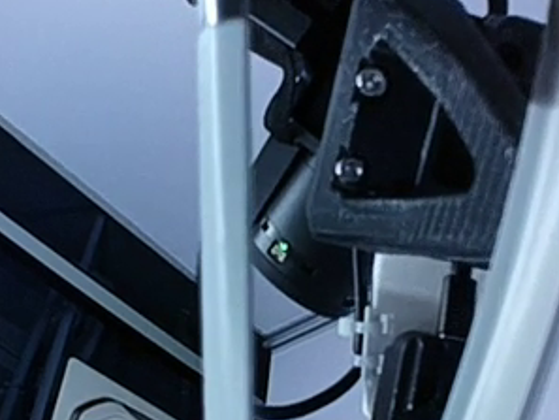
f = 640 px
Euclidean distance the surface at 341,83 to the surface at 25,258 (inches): 94.5
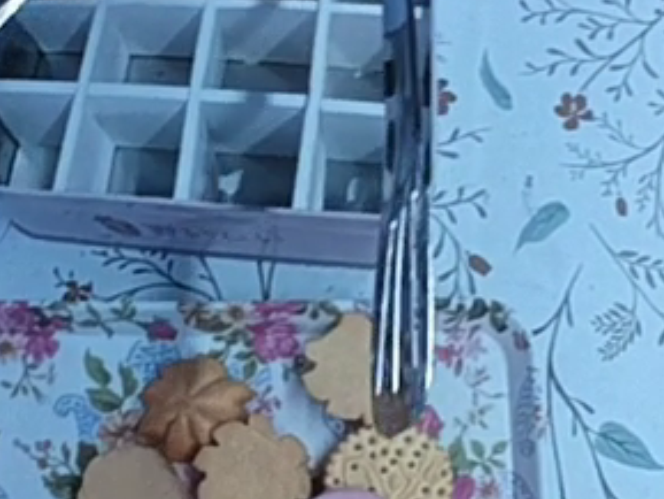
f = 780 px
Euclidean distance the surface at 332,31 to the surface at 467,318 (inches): 4.9
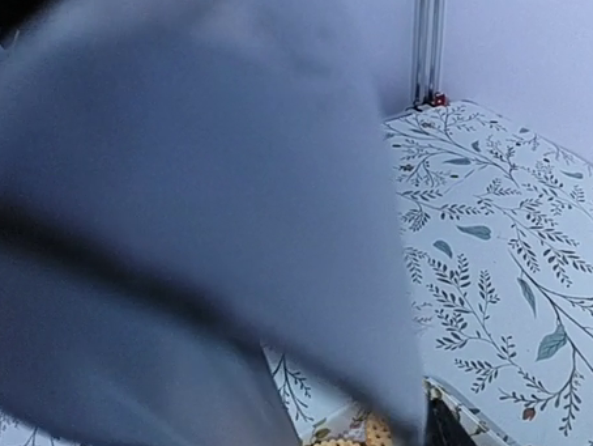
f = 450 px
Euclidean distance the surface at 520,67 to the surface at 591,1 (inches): 5.3
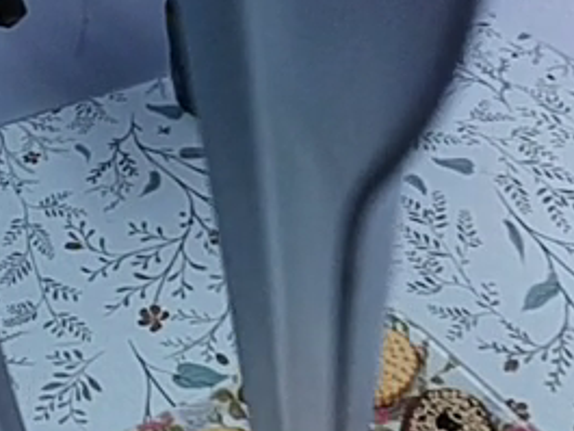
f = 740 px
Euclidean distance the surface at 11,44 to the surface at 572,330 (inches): 19.2
